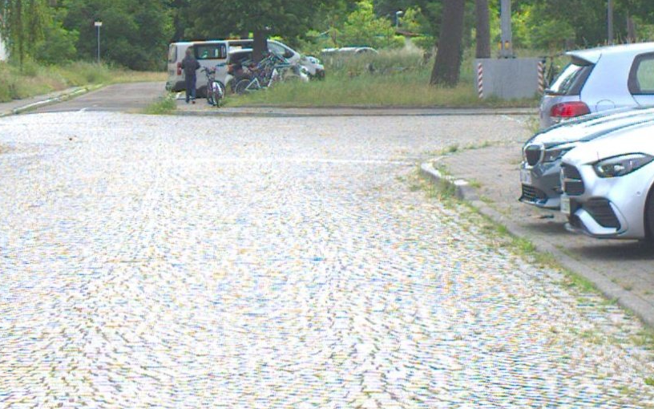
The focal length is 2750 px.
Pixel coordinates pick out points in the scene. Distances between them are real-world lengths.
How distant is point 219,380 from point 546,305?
4113 millimetres

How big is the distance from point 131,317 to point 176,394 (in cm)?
308

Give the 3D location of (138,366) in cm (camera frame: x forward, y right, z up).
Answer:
(1278, -88, -75)

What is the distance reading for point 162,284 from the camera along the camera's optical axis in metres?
17.3

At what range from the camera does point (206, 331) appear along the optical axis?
47.2 ft

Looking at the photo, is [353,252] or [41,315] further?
[353,252]

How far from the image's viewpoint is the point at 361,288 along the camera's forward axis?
55.7ft

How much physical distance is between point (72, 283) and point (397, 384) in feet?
17.8

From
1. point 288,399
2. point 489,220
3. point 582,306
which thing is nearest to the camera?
point 288,399

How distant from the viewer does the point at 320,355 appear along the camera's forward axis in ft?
43.9

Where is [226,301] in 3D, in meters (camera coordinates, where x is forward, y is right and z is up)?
(16.04, -0.59, -0.56)

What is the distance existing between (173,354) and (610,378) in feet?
7.11

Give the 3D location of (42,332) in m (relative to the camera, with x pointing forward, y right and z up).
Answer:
(14.32, -1.48, -0.66)

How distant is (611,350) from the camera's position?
1386 cm

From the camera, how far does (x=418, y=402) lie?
1174 centimetres

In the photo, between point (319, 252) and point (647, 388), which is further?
point (319, 252)

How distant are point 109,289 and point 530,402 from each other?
558 cm

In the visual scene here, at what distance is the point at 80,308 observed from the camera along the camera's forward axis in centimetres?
1566

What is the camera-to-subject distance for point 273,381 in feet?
40.5

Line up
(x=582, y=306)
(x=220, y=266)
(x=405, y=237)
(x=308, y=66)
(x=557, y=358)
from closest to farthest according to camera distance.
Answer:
(x=557, y=358), (x=582, y=306), (x=220, y=266), (x=405, y=237), (x=308, y=66)

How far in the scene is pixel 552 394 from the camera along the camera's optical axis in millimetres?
12141

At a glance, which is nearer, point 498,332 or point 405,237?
point 498,332

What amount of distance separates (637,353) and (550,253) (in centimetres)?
612
